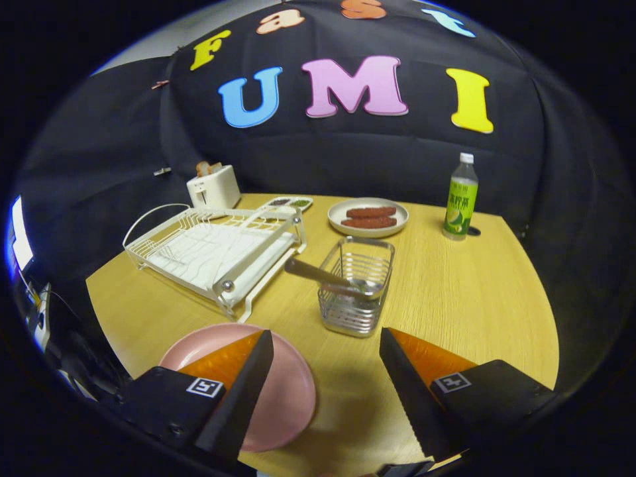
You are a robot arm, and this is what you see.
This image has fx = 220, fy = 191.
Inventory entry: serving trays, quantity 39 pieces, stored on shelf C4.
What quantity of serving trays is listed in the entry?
39 pieces

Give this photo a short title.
Gripper over a kitchenware table

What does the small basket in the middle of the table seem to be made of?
It seems to be made of shiny metal wire.

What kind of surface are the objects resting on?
They are on a table with a light wood-look top.

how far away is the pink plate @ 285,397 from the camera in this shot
Roughly 16.5 cm.

